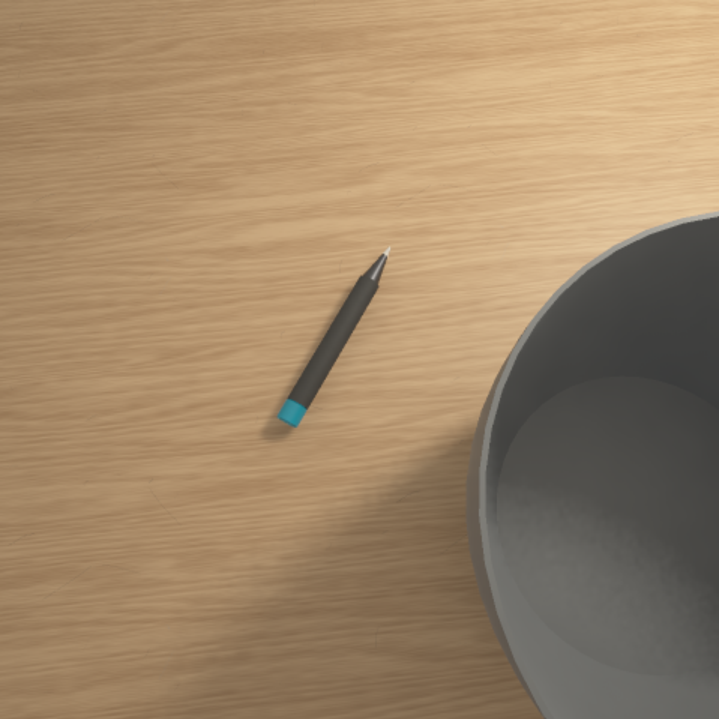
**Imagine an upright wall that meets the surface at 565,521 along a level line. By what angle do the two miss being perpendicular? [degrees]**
0 degrees.

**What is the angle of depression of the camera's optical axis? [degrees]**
74 degrees.

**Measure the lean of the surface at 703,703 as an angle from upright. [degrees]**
25 degrees.

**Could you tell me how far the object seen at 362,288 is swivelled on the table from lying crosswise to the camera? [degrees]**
61 degrees.

